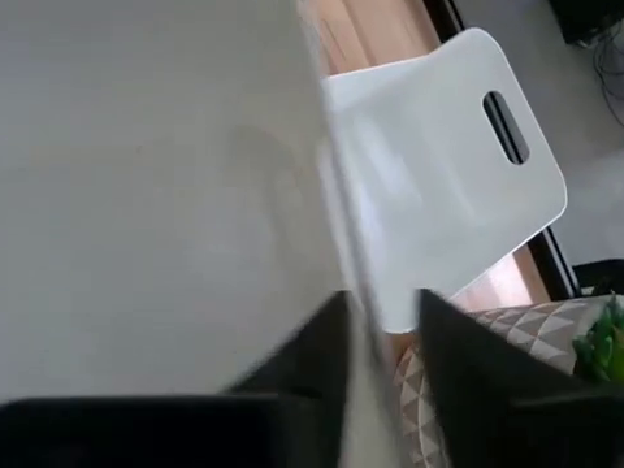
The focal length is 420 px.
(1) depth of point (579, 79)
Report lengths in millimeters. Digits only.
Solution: 2221
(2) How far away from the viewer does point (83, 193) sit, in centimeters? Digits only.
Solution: 22.2
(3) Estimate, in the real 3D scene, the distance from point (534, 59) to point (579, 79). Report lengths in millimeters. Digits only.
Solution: 369
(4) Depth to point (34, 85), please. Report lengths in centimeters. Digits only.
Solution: 22.6
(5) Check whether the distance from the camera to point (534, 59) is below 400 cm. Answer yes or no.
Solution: yes
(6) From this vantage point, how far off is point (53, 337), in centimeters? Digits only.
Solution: 20.2
